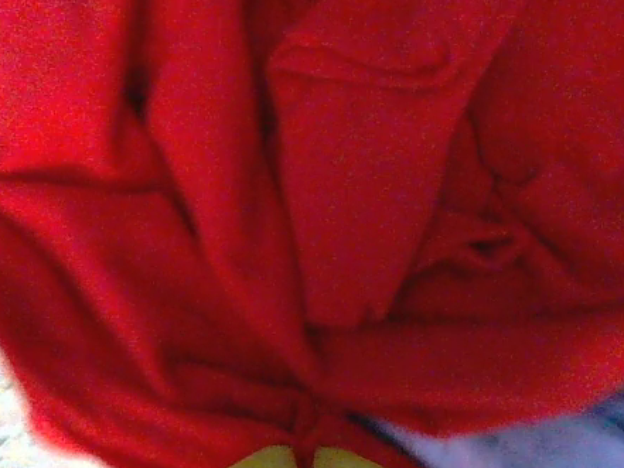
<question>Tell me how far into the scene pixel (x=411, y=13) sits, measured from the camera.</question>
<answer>around 0.087m</answer>
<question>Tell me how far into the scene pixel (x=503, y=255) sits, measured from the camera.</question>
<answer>around 0.090m</answer>
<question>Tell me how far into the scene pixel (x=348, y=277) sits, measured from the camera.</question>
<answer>around 0.092m</answer>
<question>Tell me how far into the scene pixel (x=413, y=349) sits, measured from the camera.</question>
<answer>around 0.090m</answer>
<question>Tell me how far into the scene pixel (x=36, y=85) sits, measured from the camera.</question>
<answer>around 0.112m</answer>
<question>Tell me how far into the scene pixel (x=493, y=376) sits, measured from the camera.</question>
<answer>around 0.083m</answer>
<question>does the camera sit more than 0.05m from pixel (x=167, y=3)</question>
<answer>yes</answer>
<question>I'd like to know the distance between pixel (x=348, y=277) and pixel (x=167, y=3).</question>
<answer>around 0.063m</answer>
